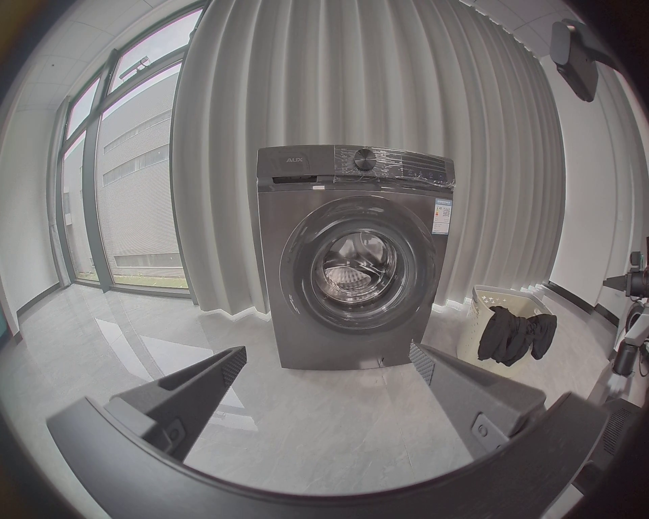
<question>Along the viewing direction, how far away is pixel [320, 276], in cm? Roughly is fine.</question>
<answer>58</answer>
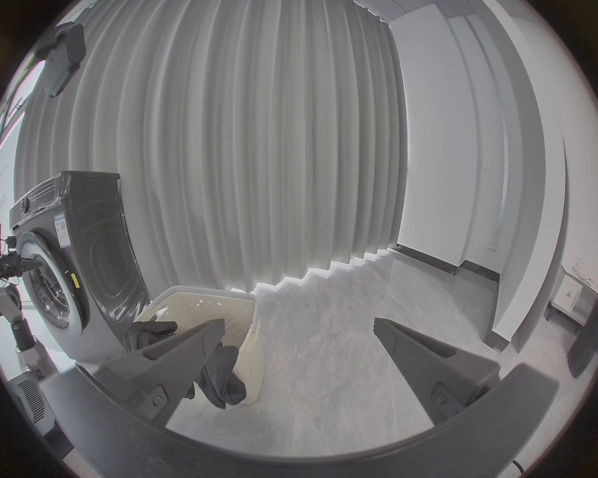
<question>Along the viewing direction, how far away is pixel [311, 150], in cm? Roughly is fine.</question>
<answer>95</answer>
